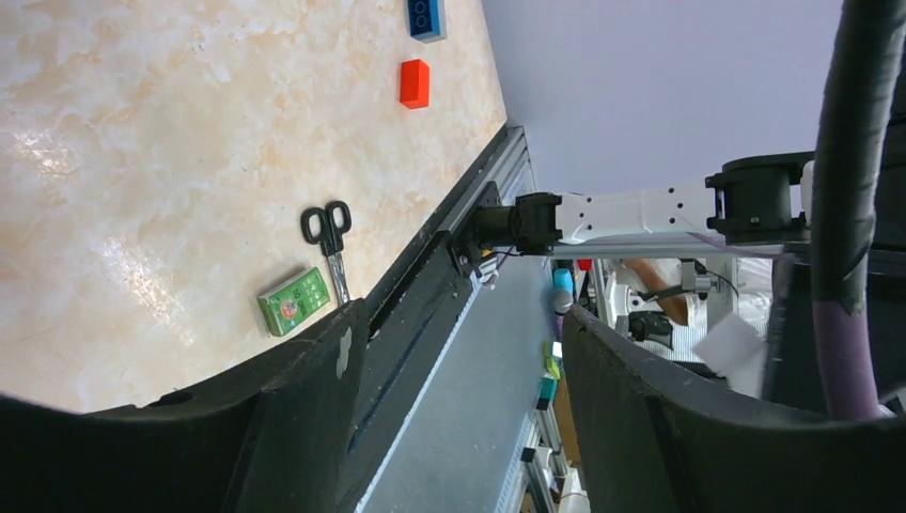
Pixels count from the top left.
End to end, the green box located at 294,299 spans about 0.058 metres.
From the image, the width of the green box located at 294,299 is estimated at 0.035 metres.
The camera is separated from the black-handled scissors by 0.438 metres.
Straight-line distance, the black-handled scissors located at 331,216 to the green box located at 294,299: 0.096 metres.
